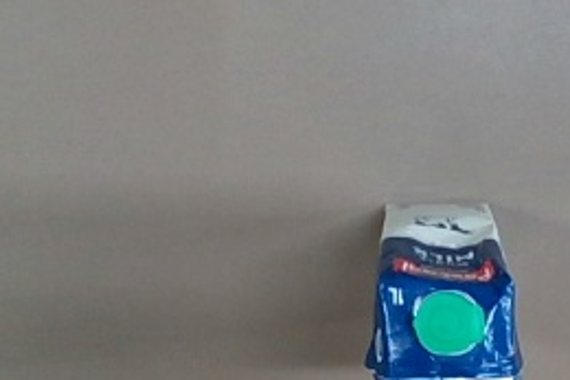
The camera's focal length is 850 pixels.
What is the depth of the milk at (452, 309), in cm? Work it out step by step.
Real size ≈ 7.0 cm
Edges: (375, 309), (514, 309)
Apparent size = 514 − 375 = 139 px
Depth = focal length × real size / apparent size = 850 × 7.0 / 139 = 42.8 cm
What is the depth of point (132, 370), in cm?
63.0
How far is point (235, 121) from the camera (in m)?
0.608
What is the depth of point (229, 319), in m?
0.626
